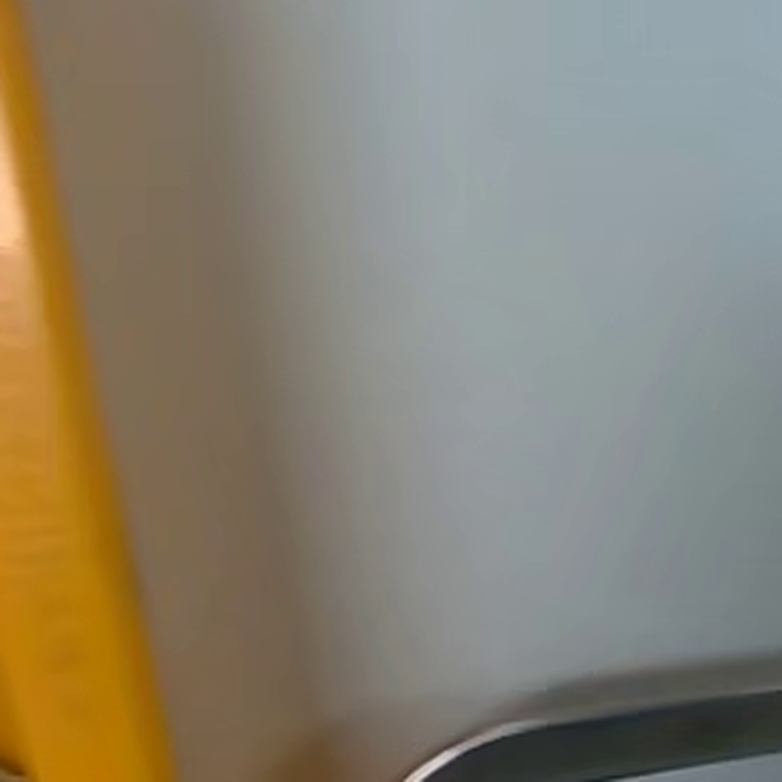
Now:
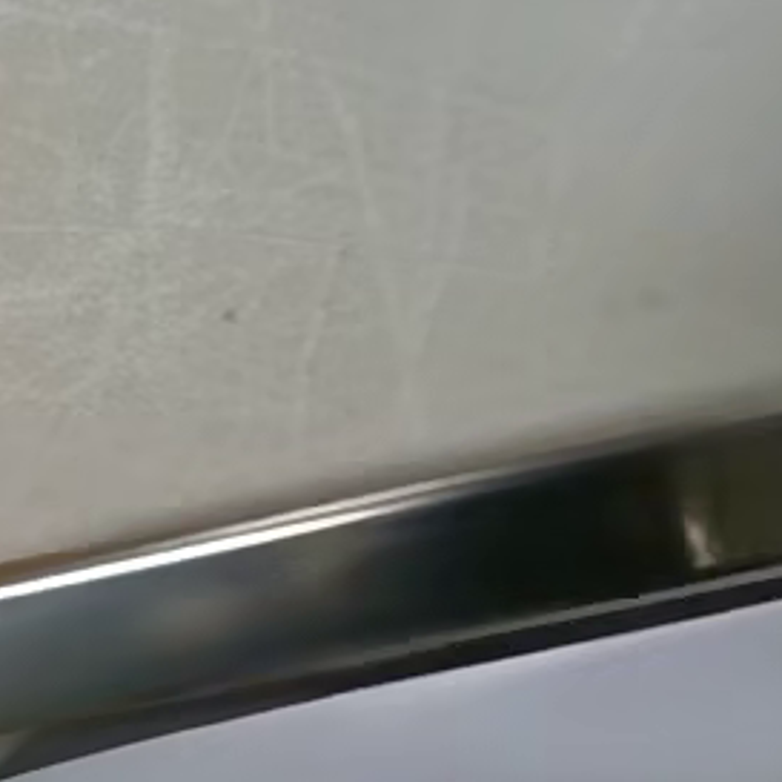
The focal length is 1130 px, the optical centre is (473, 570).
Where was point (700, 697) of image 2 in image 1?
out of view
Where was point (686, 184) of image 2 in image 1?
out of view
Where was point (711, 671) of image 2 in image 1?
out of view
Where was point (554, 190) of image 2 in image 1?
out of view
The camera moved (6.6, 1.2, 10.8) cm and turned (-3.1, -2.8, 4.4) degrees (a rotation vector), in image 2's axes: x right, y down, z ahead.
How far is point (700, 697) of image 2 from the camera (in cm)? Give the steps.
Match in image 1: out of view, so can't triangulate
Estimated depth: about 11.7 cm
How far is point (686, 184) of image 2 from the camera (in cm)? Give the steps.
Match in image 1: out of view, so can't triangulate
Estimated depth: about 10.4 cm
